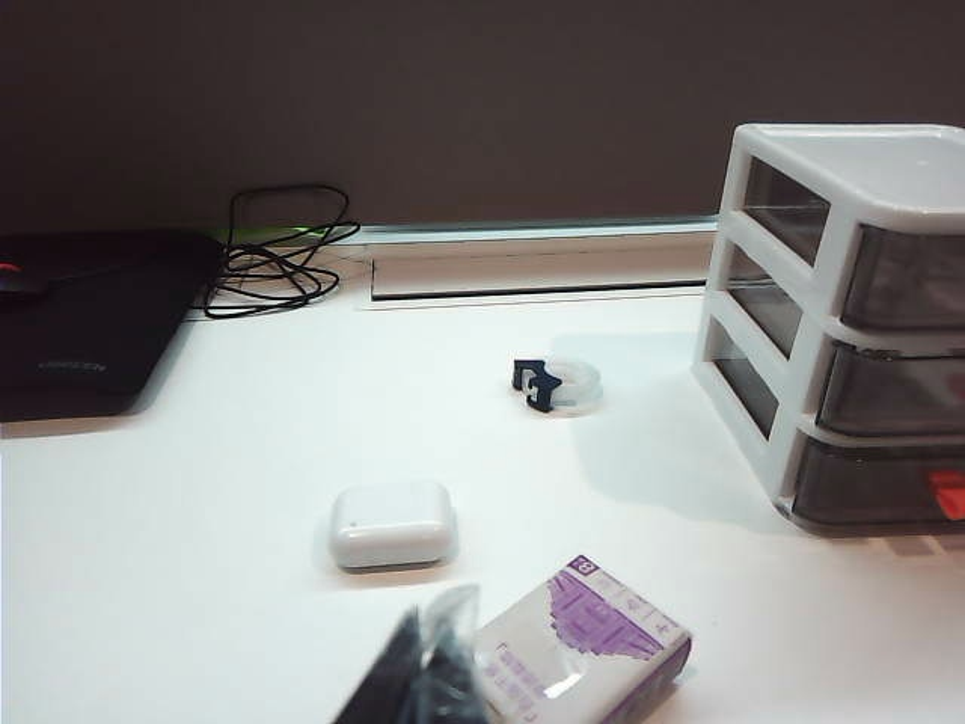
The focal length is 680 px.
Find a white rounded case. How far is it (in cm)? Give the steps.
Position in the image: (392, 525)
Edge pixels: (329, 531), (455, 521)
Size in pixels = √((455 − 329)² + (531 − 521)²) = 126 px
Actual size ≈ 5.5 cm
Depth = focal length × actual size ÷ size in pixels = 680 × 5.5 ÷ 126 = 29.7 cm
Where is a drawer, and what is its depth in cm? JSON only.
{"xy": [845, 317], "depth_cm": 28.2}
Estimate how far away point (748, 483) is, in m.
0.36
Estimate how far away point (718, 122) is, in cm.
62.4
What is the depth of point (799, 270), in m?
0.31
